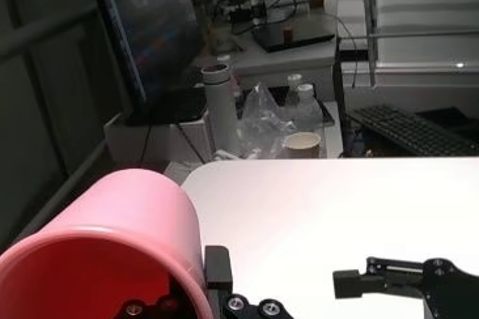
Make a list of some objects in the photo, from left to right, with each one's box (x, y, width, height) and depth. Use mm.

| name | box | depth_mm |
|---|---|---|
| white box | [105, 111, 110, 54] | 1248 |
| gray thermos bottle | [202, 63, 39, 93] | 1102 |
| clear plastic bag | [240, 82, 56, 78] | 1135 |
| black laptop | [251, 10, 84, 42] | 1671 |
| paper cup | [283, 132, 39, 26] | 981 |
| clear plastic bottle | [284, 73, 18, 46] | 1138 |
| clear plastic bottle | [293, 84, 33, 73] | 1107 |

